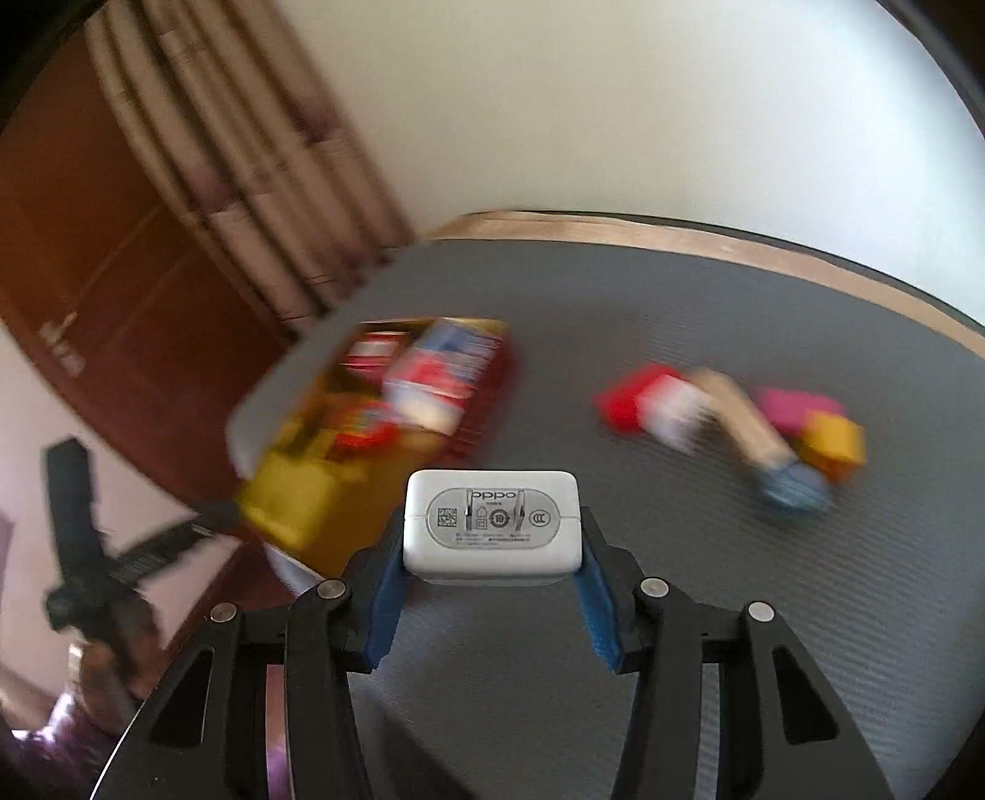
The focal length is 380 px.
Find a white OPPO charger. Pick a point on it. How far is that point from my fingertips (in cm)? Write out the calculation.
Where the fingertips would meet: at (497, 530), depth ≈ 12.9 cm
White OPPO charger: at (473, 526), depth ≈ 9.9 cm
Forward = object depth - fingertip depth = 9.9 - 12.9 = -3.0 cm
Right of the fingertips ≈ -0.7 cm
Down from the fingertips ≈ -1.0 cm
Total distance = √(forward² + right² + down²) = √((-3.0)² + (-0.7)² + (-1.0)²) = 3.2 cm
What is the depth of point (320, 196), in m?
0.69
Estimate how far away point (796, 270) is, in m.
0.33
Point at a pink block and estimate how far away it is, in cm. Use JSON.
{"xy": [781, 407], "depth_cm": 20.8}
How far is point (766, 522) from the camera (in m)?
0.19
